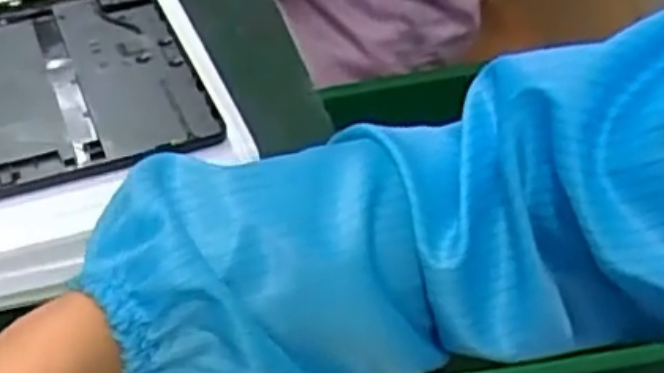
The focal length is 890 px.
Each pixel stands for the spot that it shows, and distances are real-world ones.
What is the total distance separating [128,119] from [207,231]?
0.396 ft

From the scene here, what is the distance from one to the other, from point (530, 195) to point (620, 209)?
0.138ft

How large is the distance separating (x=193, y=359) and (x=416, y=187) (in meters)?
0.11

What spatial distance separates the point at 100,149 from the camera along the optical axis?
0.40 m

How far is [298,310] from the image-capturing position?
13.10 inches

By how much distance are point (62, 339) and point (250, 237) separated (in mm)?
79

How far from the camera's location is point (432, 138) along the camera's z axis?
1.285 feet

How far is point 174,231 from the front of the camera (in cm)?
29.4

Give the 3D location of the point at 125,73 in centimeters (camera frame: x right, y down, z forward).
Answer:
(-10.6, -5.8, 44.4)

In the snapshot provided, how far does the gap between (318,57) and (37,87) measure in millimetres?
438

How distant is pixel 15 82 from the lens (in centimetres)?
43.1

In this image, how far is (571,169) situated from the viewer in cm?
33.3

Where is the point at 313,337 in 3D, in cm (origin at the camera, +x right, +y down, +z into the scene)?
(-0.8, 5.6, 34.1)

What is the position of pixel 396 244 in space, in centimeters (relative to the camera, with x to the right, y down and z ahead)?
(2.4, 2.2, 35.9)

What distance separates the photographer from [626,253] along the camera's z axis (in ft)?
1.10

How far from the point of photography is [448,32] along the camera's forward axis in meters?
0.86

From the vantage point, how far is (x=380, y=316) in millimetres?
357

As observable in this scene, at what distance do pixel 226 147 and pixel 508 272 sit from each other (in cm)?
13.2
